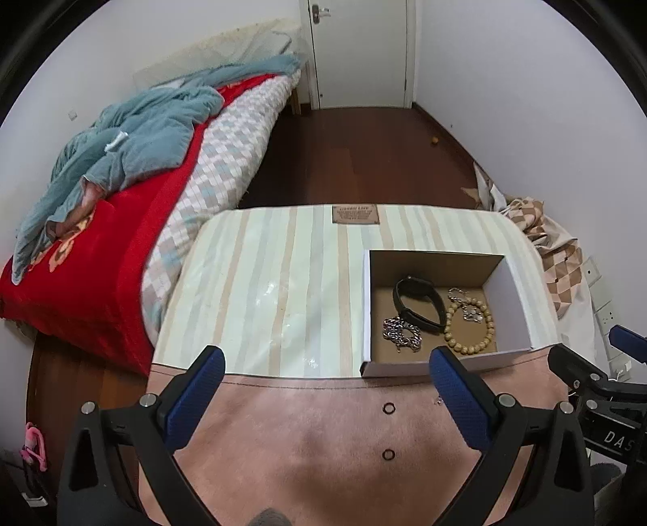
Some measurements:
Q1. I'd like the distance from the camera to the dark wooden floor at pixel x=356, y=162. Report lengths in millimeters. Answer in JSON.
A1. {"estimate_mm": 1301}

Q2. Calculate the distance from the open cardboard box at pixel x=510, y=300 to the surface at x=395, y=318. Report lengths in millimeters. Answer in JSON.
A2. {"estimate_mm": 145}

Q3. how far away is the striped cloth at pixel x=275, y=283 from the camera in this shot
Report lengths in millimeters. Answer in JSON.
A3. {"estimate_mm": 328}

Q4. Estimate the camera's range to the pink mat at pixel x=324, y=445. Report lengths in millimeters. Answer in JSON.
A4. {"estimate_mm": 213}

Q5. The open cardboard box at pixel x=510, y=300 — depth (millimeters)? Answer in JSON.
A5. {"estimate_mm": 231}

